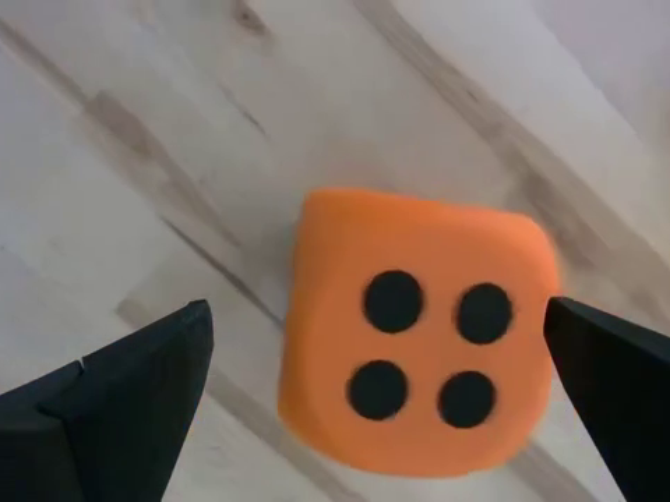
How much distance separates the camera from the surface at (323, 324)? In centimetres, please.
12.1 cm
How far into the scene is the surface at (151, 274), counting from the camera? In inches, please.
7.6 in
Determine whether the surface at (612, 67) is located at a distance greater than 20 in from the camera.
no
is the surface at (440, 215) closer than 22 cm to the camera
yes
